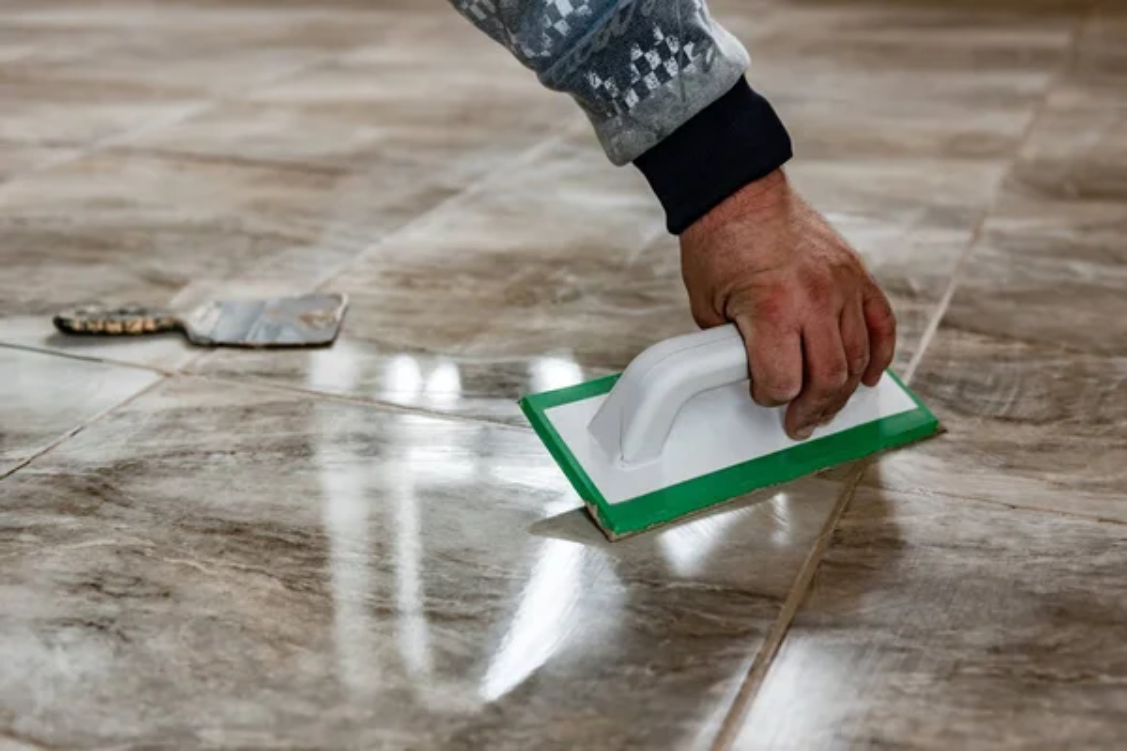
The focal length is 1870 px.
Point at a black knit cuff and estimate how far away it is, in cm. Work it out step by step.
Location: (716, 154)
Endpoints: (658, 198), (774, 111)
Size in pixels = √((774 − 658)² + (198 − 111)²) = 145 px
Real size ≈ 8.5 cm
Distance = focal length × real size ÷ size in pixels = 1870 × 8.5 ÷ 145 = 109.6 cm
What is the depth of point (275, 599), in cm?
102.6
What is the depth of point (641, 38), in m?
1.050
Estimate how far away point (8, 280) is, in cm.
150.4
